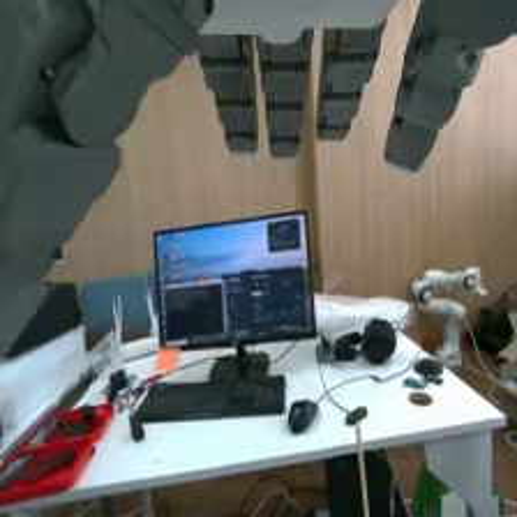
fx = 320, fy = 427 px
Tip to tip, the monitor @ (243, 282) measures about 53.1 cm.
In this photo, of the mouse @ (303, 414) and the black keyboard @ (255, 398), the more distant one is the black keyboard.
